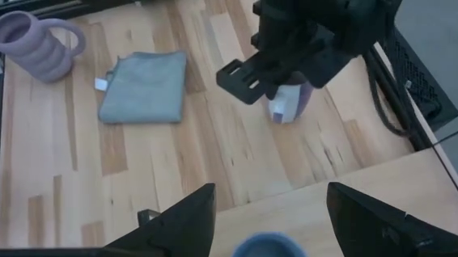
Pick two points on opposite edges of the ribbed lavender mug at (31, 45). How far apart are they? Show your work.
Actual size: about 10.2 cm
Edges: (18, 64), (50, 18)
Apparent size = sqrt((50 - 18)^2 + (64 - 18)^2) = 56 px
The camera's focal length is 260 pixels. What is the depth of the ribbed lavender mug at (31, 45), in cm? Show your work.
Distance from the camera = focal length * actual size / apparent size = 260 * 10.2 / 56 = 47.4 cm
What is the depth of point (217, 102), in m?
0.504
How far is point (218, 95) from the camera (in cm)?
50.9
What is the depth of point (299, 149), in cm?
46.3
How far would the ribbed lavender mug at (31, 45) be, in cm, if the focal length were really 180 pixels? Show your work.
Distance from the camera = focal length * actual size / apparent size = 180 * 10.2 / 56 = 32.8 cm
